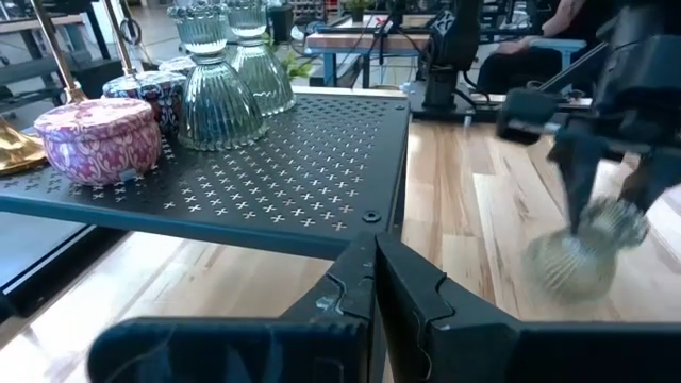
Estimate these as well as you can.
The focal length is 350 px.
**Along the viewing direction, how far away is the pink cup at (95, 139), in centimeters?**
roughly 19.2 cm

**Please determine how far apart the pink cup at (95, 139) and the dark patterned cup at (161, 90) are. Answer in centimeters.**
roughly 8.1 cm

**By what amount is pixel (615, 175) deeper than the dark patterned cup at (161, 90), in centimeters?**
roughly 22.7 cm

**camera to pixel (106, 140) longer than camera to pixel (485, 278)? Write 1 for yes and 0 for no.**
0

